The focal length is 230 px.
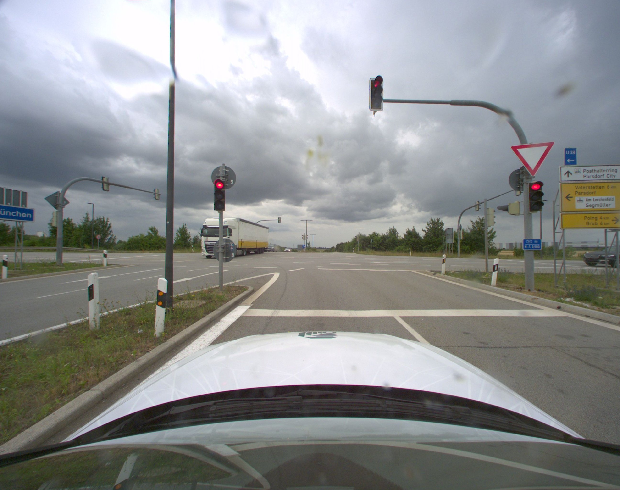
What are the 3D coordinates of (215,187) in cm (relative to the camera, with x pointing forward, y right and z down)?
(682, -292, -164)

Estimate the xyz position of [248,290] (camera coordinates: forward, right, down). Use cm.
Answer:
(710, -202, 142)

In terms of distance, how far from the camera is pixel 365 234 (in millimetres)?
50475

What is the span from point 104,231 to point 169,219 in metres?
46.4

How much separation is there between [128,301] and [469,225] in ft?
138

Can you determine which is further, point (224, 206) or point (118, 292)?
point (118, 292)

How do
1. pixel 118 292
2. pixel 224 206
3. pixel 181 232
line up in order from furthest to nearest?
pixel 181 232 → pixel 118 292 → pixel 224 206

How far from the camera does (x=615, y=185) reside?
27.4 ft

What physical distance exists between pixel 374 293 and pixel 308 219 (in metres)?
42.7

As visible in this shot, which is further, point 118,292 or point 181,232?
point 181,232

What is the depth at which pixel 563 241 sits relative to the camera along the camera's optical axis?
22.8ft

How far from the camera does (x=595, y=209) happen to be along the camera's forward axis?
8.41m

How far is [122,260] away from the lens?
1928cm

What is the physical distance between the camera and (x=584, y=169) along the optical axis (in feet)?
27.7

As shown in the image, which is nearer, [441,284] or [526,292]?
[526,292]

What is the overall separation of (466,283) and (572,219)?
4309 millimetres

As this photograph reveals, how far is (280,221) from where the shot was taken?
1759 inches

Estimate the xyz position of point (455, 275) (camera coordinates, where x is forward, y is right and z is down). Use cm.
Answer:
(1128, 687, 153)

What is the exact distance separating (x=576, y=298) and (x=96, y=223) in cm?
5448

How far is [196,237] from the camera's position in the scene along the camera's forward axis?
4558 cm

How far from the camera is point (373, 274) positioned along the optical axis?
11591 millimetres

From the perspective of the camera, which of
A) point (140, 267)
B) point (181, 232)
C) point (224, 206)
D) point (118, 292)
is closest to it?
point (224, 206)

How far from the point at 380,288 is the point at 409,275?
4357mm
